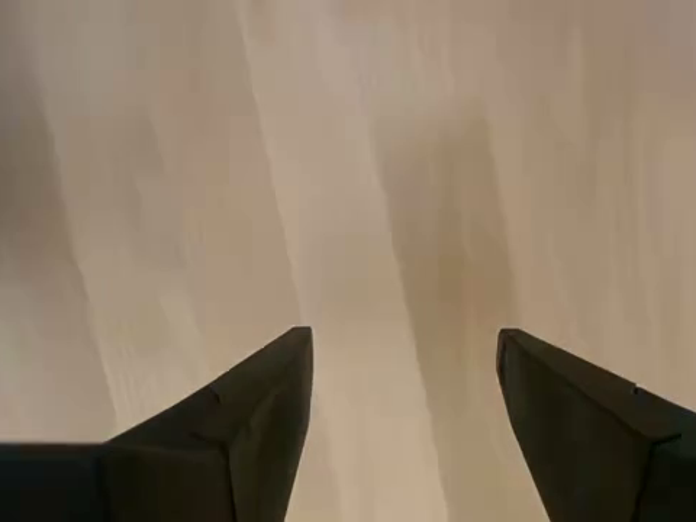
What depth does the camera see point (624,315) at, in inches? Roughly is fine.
8
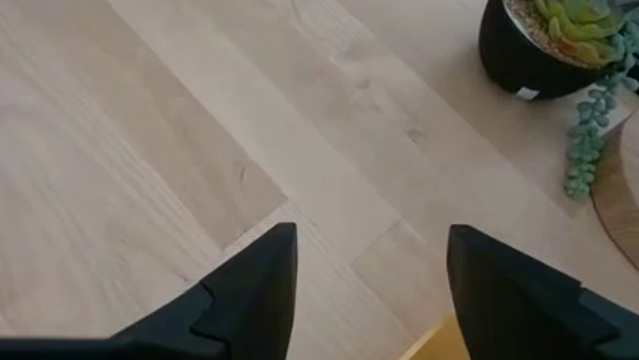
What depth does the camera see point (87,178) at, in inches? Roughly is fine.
10
